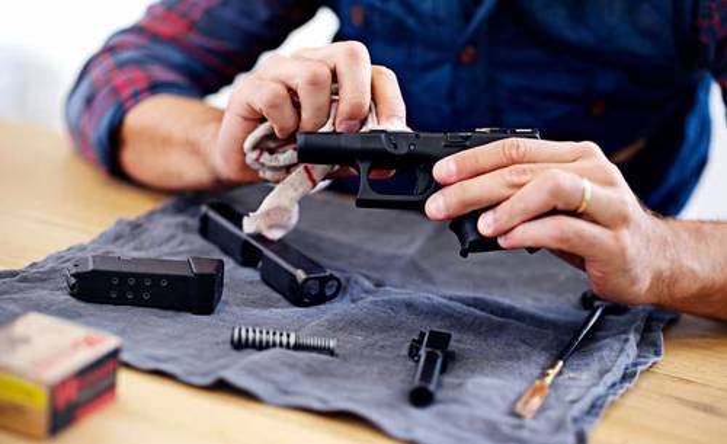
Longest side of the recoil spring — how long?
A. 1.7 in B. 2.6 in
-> B
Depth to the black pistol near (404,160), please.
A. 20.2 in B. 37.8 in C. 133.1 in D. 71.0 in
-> B
